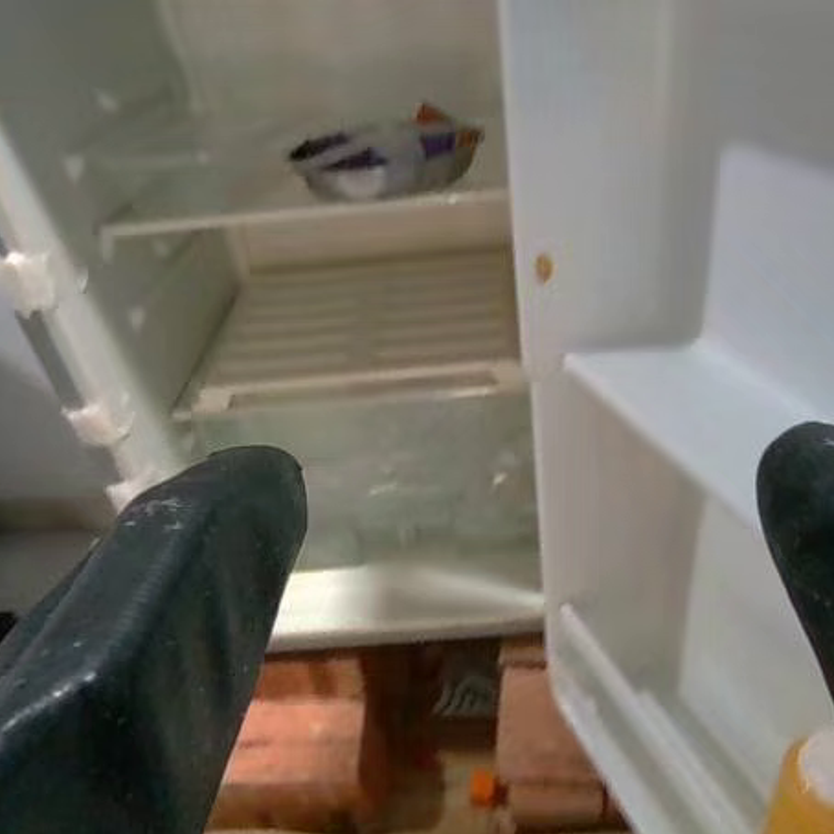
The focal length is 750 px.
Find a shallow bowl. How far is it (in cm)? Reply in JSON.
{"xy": [379, 155], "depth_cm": 57.5}
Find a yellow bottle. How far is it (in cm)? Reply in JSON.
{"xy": [825, 816], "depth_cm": 37.0}
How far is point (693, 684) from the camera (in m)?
0.530
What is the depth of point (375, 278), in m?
0.831
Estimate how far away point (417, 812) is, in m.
0.848
